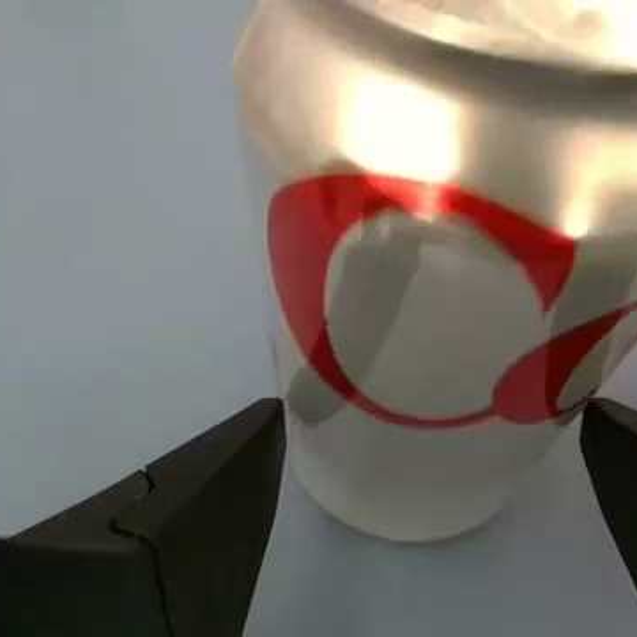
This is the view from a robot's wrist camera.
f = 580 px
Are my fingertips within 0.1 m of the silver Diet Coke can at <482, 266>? Yes
